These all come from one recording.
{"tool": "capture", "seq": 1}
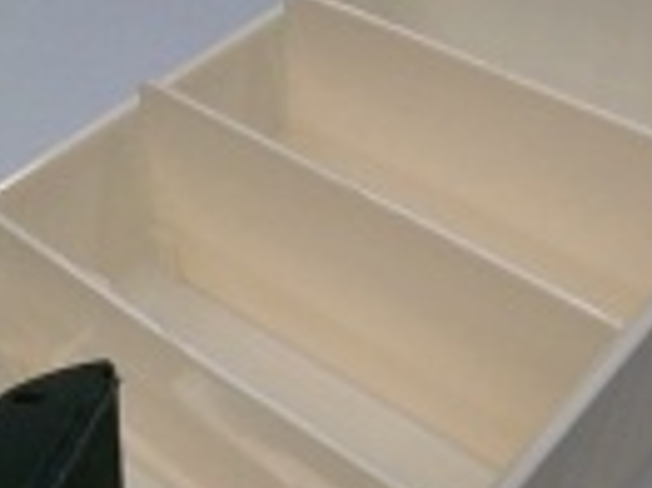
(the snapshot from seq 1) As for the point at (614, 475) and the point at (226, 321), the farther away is the point at (226, 321).
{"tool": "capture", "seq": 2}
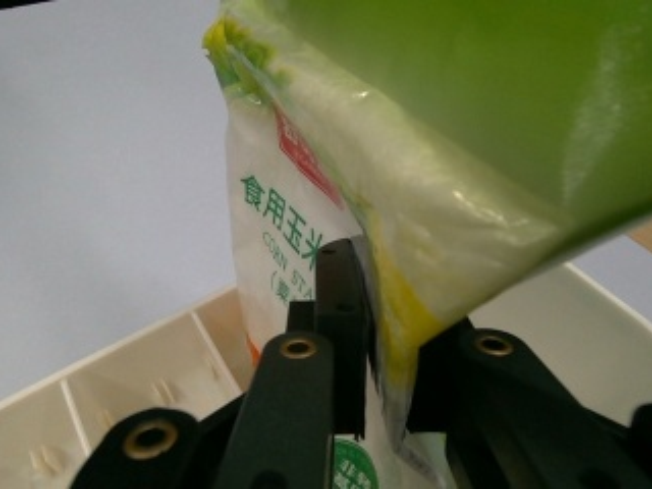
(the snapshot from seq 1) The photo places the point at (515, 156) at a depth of 25.9 centimeters.
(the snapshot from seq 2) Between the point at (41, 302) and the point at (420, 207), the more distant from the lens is the point at (41, 302).
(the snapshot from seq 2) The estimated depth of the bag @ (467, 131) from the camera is 6.5 centimeters.
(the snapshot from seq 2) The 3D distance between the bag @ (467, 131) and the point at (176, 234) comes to 24.1 centimeters.
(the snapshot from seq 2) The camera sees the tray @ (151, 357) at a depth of 18.4 centimeters.
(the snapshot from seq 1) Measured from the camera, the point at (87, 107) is 34.7 centimeters away.
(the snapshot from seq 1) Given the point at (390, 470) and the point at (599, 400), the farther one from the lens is the point at (390, 470).
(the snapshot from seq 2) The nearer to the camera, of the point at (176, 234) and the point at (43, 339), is the point at (43, 339).
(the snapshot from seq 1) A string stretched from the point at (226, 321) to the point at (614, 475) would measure 10.7 centimeters.
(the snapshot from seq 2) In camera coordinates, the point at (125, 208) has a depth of 28.7 centimeters.
